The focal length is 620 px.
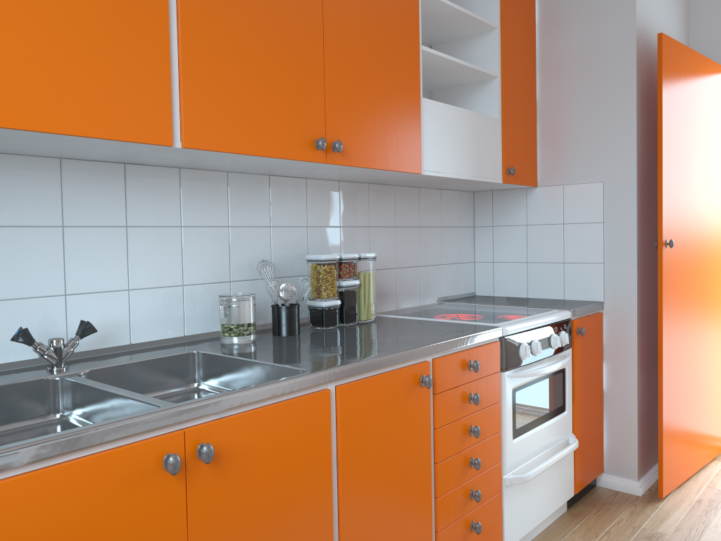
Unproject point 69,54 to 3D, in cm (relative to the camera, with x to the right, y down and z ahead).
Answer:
(-59, -45, 134)

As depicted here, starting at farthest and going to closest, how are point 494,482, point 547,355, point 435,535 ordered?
1. point 547,355
2. point 494,482
3. point 435,535

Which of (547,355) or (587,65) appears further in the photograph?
(587,65)

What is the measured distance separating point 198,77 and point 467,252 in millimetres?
2005

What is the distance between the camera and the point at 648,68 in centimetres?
288

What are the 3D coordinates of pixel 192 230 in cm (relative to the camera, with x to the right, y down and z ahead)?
(-48, -11, 200)

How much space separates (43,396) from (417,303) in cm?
180

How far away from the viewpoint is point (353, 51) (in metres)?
2.03

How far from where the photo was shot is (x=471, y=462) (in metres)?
2.00

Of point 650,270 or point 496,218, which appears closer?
point 650,270

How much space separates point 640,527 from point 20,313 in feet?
7.84

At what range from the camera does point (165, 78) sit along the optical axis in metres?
1.52

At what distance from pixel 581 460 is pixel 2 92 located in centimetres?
254

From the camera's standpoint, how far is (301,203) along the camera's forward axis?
236 centimetres

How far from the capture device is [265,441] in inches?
53.3

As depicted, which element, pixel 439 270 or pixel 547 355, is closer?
pixel 547 355

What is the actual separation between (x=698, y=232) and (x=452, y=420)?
6.10 feet

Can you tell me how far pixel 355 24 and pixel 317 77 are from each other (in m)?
0.27

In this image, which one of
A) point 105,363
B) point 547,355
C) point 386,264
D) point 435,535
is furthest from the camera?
point 386,264

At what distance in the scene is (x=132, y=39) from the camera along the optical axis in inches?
57.1

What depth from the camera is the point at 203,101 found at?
62.9 inches

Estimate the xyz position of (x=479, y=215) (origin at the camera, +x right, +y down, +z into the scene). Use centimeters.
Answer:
(72, -25, 329)

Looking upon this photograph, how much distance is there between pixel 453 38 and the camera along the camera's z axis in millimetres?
2894
